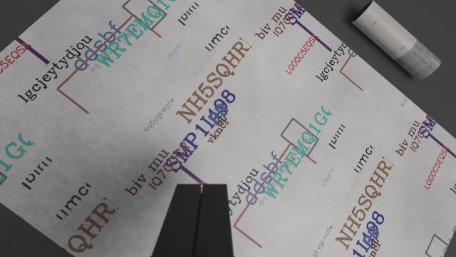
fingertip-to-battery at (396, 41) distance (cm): 17.2
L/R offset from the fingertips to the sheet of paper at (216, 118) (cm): right 0.3
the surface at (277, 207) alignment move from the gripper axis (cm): right 4.1 and down 4.3
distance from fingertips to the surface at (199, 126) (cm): 6.2
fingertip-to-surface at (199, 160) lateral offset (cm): left 0.7
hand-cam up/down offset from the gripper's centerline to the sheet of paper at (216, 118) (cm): up 0.6
